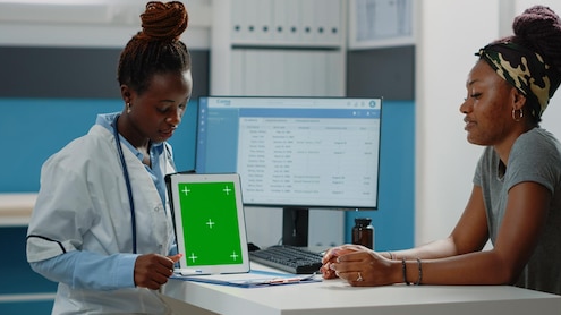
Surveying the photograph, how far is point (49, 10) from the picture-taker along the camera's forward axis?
4.21 metres

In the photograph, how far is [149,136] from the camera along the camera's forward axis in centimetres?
216

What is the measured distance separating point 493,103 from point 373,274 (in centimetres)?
46

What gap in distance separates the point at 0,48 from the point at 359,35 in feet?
4.89

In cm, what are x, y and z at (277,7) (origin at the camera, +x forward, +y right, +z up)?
(419, -1, 63)

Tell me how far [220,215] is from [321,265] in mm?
249

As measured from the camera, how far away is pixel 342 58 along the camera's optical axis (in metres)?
4.27

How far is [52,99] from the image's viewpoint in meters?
4.27

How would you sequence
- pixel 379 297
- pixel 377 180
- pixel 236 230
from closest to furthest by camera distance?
pixel 379 297
pixel 236 230
pixel 377 180

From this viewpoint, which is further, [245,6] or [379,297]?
[245,6]

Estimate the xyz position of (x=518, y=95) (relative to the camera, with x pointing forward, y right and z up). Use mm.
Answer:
(2070, 490, 127)

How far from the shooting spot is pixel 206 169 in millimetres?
2757

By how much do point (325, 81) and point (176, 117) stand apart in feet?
7.11

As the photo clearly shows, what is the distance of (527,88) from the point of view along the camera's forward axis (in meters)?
2.05

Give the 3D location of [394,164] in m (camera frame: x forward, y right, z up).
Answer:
(4.00, 0.46, -0.03)

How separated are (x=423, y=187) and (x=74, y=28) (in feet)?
5.34

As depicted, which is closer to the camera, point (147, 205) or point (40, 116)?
point (147, 205)

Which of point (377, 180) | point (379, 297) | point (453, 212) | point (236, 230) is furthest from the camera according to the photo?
point (453, 212)

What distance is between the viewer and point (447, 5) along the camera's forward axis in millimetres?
3733

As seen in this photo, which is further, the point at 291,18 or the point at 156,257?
the point at 291,18

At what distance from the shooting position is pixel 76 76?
4264 millimetres

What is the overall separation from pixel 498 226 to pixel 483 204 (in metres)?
0.13

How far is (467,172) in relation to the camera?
3.60 metres
